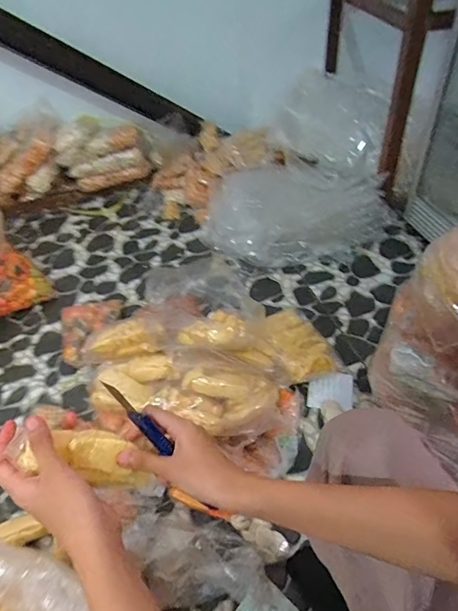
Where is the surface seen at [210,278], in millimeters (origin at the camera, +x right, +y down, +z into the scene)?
(-49, -74, 1114)

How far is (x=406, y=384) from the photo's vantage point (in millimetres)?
651

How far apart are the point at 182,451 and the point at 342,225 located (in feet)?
2.819

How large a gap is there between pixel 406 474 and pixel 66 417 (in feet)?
2.144

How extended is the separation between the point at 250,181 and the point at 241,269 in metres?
0.244

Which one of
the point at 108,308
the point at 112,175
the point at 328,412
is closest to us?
the point at 328,412

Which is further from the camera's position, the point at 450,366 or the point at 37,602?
the point at 450,366

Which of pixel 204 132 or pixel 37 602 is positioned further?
pixel 204 132

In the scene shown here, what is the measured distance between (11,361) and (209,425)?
561mm

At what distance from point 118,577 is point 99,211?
1208 millimetres

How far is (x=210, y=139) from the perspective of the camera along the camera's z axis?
1300mm

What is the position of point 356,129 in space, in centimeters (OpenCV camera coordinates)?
(32.9, -45.5, 107.6)

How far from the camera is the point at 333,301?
1045mm

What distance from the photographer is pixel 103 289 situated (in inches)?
44.47

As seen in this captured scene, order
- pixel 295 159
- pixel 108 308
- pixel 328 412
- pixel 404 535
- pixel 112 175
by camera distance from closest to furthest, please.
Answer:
pixel 404 535 < pixel 328 412 < pixel 108 308 < pixel 295 159 < pixel 112 175

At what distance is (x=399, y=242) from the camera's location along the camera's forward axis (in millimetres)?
1148

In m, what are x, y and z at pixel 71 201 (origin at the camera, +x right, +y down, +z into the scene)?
(-0.513, -0.339, 1.354)

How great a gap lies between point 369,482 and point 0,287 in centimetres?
95.1

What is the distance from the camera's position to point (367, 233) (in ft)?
3.663

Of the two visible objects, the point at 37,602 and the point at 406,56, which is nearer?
the point at 37,602

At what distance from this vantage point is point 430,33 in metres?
0.743

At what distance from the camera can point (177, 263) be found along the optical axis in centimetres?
117.0

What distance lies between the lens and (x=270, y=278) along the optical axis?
1.104 meters
